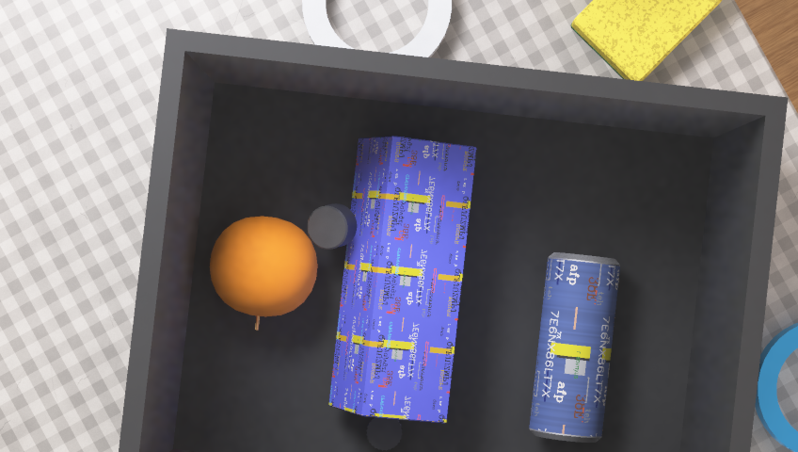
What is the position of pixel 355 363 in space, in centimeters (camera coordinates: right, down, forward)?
(-3.1, 9.7, 147.5)

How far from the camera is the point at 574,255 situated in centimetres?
149.5

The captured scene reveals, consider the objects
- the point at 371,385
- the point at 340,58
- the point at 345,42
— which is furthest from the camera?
the point at 345,42

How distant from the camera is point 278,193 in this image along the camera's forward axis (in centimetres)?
154.4

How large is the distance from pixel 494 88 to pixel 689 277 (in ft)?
0.90

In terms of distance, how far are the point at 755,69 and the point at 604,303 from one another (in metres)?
0.22

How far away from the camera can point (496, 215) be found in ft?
5.07

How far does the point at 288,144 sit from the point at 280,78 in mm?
102

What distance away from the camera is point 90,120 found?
1.55 m

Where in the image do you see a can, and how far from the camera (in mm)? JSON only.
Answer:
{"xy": [574, 347], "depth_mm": 1489}

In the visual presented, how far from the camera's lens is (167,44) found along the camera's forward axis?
4.360 ft

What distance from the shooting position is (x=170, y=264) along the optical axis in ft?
4.55

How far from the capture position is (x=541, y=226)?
1.54 metres

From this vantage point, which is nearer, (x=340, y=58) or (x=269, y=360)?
(x=340, y=58)

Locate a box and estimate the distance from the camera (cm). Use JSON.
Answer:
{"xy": [403, 279], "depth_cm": 145.9}

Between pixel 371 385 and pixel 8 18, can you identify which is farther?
pixel 8 18

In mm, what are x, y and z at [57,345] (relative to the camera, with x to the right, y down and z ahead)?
(-254, 89, 1544)

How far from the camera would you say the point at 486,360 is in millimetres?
1541

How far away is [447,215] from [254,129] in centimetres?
17.3
